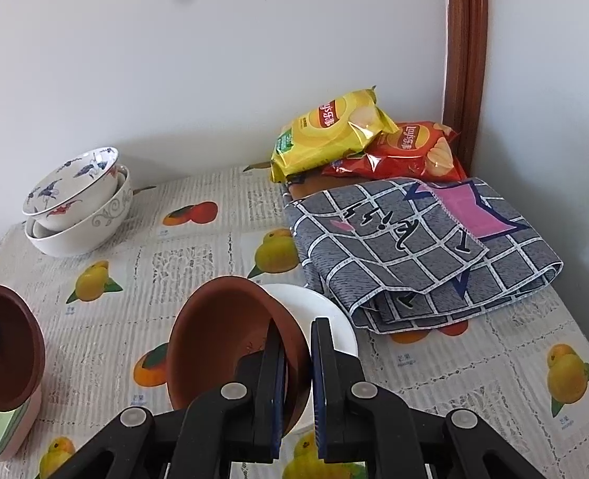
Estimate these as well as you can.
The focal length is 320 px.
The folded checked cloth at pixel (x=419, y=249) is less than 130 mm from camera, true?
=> no
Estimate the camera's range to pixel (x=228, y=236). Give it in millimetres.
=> 403 mm
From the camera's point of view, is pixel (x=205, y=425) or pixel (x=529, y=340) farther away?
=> pixel (x=529, y=340)
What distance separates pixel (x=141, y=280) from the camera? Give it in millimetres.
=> 360 mm
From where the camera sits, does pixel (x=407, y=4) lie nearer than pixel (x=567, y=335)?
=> no
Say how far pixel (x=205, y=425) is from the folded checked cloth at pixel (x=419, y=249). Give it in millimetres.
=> 297 mm
